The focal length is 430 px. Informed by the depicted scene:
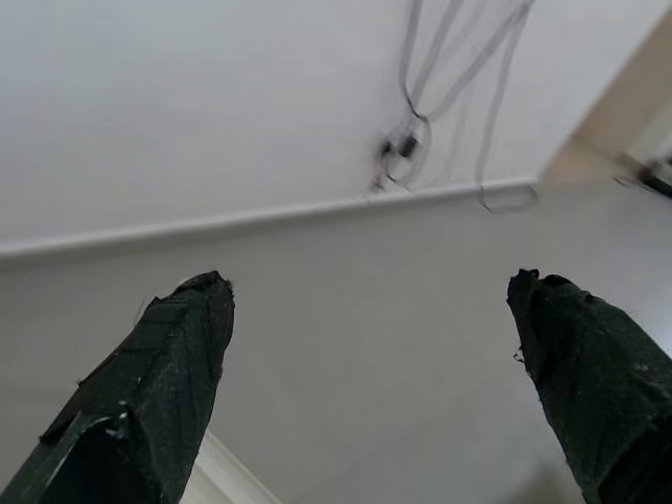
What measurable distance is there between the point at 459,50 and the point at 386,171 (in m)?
0.39

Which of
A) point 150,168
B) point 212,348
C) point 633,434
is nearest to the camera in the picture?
point 633,434

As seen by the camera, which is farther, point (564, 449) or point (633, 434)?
point (564, 449)

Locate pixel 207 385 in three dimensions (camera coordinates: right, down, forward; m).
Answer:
(-0.026, 0.027, 0.087)

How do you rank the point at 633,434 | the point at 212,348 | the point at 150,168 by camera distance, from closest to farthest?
the point at 633,434 < the point at 212,348 < the point at 150,168

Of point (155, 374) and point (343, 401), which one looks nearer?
point (155, 374)

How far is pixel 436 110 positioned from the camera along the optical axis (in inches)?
49.82

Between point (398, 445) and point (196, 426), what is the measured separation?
93.7 centimetres

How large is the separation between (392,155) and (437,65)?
28.3 centimetres

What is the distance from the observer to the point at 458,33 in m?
1.09

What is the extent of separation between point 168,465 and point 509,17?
135.7 centimetres

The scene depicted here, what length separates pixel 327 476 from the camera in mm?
849

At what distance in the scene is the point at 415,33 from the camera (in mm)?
1025

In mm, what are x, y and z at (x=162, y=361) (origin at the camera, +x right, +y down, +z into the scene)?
(-28, 18, 69)

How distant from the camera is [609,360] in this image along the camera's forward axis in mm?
71

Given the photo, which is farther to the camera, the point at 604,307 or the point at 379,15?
the point at 379,15

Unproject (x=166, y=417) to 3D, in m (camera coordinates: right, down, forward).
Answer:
(-0.027, 0.027, 0.069)

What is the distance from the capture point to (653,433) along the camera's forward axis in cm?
6.6

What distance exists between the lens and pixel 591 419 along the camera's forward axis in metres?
0.07

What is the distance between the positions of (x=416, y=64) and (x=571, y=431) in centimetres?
115.2

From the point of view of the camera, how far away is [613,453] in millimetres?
67

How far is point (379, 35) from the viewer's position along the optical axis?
97.9cm

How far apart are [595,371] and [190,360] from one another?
7.0cm
